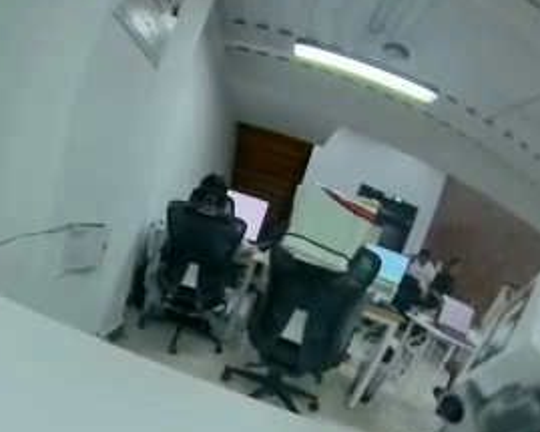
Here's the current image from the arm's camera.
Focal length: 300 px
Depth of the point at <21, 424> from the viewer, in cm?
15.8 cm
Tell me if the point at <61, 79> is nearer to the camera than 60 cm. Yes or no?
no
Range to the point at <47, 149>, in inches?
34.3 in
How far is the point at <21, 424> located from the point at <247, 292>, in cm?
212.8 cm
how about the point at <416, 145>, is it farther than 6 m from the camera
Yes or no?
no
